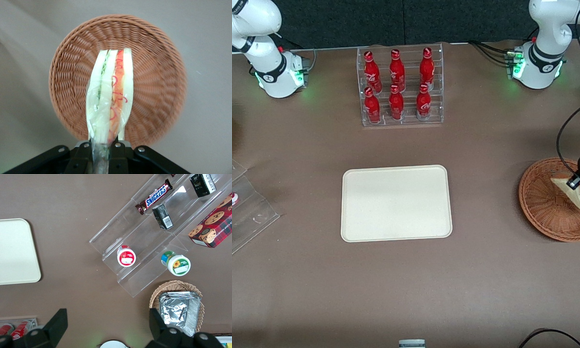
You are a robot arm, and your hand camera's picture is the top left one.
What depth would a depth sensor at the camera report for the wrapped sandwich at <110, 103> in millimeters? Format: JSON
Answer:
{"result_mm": 141}
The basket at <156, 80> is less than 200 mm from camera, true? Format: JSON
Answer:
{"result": false}
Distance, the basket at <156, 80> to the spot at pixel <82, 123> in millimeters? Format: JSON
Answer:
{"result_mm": 205}
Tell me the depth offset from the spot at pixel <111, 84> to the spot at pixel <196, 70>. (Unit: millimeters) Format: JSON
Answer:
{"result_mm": 171}
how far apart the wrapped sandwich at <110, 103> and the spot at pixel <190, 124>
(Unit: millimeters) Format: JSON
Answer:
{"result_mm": 284}
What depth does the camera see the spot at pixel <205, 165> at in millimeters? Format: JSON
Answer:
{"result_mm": 353}
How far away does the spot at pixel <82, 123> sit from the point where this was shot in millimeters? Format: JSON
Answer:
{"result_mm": 343}
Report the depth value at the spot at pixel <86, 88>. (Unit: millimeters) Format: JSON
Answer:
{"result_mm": 344}
